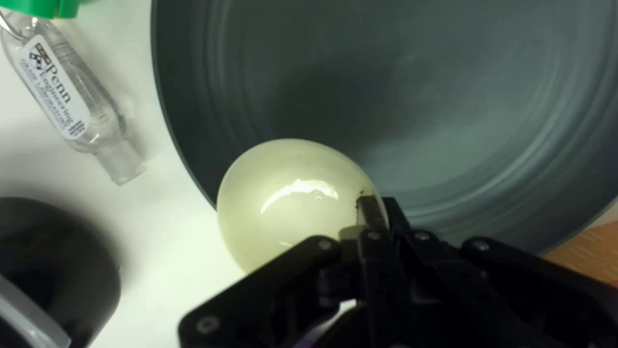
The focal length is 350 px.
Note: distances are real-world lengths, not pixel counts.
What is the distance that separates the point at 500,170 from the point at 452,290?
0.154m

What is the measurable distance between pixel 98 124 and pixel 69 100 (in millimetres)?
17

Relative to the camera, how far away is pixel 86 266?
0.680 feet

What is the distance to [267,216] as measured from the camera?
0.172 m

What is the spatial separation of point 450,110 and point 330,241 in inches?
4.97

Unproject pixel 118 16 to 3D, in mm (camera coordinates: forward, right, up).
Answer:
(187, -101, 83)

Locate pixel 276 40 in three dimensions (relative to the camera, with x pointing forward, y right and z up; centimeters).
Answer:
(18.9, -1.8, 7.2)

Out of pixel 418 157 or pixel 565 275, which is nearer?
pixel 565 275

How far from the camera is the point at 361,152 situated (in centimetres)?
21.5

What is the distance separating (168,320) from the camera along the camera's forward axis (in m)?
0.272

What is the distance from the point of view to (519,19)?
0.606 feet

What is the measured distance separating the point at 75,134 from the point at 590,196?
0.292 m

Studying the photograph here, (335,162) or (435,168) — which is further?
(435,168)

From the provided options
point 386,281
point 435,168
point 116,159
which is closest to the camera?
point 386,281

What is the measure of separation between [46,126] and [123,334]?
16.8 centimetres

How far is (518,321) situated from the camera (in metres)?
0.078

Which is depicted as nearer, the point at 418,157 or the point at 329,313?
the point at 329,313

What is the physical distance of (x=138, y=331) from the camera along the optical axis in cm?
27.7

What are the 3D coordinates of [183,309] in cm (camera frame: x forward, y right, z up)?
(26.8, -9.6, -10.2)

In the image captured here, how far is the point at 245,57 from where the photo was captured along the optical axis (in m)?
0.192

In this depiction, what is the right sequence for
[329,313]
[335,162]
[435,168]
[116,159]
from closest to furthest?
1. [329,313]
2. [335,162]
3. [116,159]
4. [435,168]

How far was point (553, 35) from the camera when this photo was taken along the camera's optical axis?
188 millimetres

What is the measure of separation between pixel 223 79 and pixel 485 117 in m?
0.151
